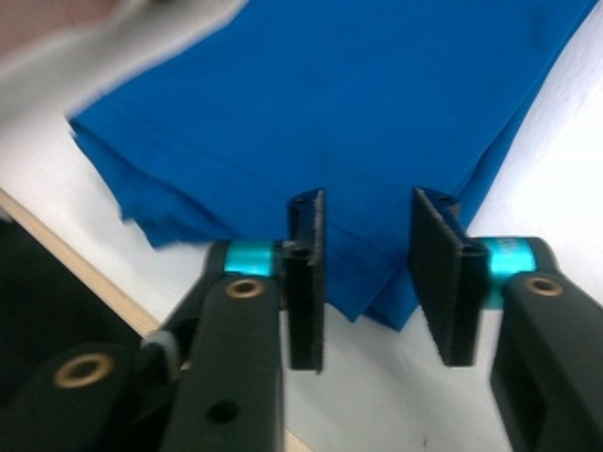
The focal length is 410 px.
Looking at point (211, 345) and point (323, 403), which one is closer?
point (211, 345)

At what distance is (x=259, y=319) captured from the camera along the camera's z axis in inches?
2.46

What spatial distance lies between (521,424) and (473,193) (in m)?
0.09

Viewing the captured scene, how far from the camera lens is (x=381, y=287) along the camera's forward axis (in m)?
0.12

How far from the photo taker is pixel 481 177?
147mm

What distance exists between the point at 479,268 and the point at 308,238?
3.4cm

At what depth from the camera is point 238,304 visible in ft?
0.22

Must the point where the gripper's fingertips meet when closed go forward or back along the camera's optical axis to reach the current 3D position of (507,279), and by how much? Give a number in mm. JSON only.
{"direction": "back", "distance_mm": 42}

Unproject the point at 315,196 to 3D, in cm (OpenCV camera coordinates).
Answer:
(0.4, -0.7, 10.2)

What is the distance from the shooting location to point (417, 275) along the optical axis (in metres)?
0.10

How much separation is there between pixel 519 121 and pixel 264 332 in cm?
14.6

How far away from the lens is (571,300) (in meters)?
0.06

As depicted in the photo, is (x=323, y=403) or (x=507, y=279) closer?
(x=507, y=279)

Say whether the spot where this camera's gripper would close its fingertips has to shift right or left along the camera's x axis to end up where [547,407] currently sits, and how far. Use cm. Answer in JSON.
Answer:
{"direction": "right", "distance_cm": 1.7}

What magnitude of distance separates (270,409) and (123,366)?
22mm

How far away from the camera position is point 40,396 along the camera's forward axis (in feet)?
0.17

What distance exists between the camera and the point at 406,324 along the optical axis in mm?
129

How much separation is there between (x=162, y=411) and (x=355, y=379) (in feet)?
0.30

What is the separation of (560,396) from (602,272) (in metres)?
0.10

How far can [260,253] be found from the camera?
83 mm

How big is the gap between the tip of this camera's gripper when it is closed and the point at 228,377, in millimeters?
66

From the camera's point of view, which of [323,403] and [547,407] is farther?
[323,403]

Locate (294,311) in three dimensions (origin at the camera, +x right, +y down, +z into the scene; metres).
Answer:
(-0.001, 0.017, 0.082)

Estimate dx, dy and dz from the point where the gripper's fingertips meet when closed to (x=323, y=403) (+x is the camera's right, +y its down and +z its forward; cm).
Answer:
(-0.9, 5.2, 2.2)

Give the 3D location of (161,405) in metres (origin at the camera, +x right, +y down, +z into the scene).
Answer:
(-0.018, 0.024, 0.055)
